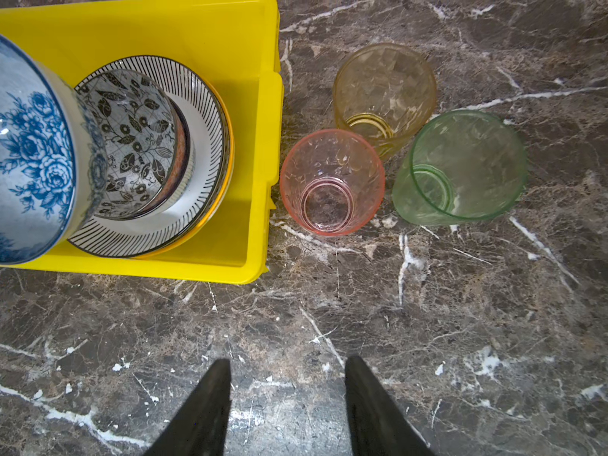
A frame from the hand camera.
Query: How far is it from the point at (200, 225) over to the point at (30, 249)? (in cm)
Result: 12.1 cm
Query: Work out how far the point at (356, 119) is from the camera's viewpoint. (in cm)
Result: 30.5 cm
Query: How much distance separates the camera from the point at (315, 89)? (in cm)
Result: 31.9 cm
Query: Which is at less depth: the point at (373, 174) or the point at (178, 303)?
Result: the point at (373, 174)
Query: Judging by depth only, is the point at (30, 249) nearer to the viewer than the point at (407, 372)? True or false?
Result: true
Query: In this picture, how far from the camera is the point at (200, 225)? (in cm)
Result: 24.7 cm
Query: how far away is the point at (356, 119) from the point at (407, 372)
(in cm)
Result: 26.4 cm
